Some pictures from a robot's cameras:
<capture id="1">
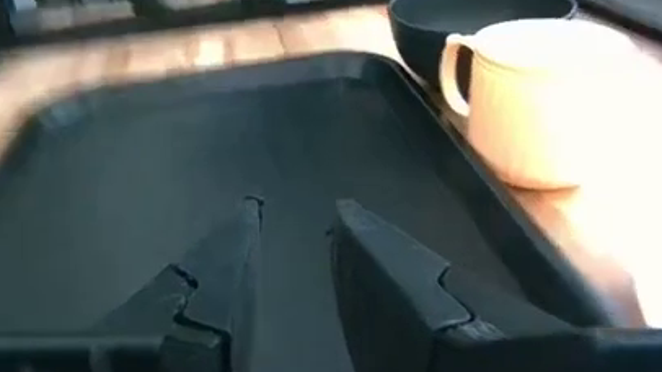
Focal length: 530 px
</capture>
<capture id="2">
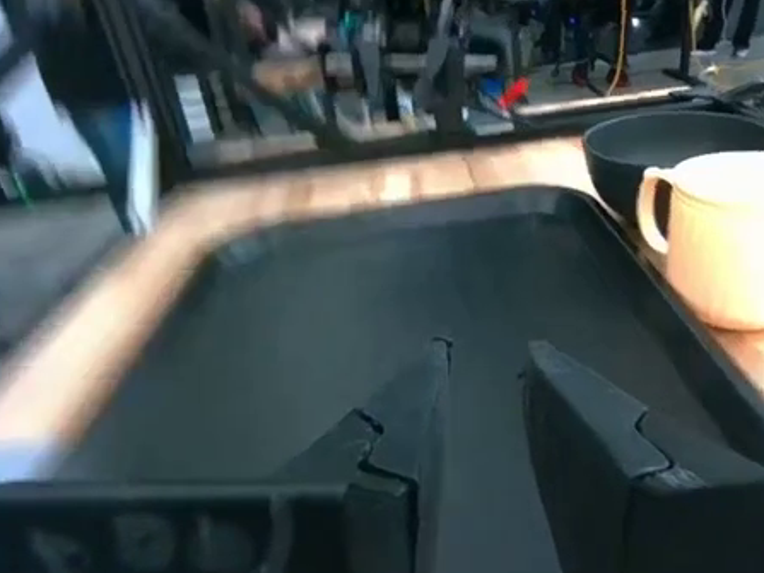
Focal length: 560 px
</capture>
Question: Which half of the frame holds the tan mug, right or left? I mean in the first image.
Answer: right

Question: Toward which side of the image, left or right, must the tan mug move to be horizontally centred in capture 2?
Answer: left

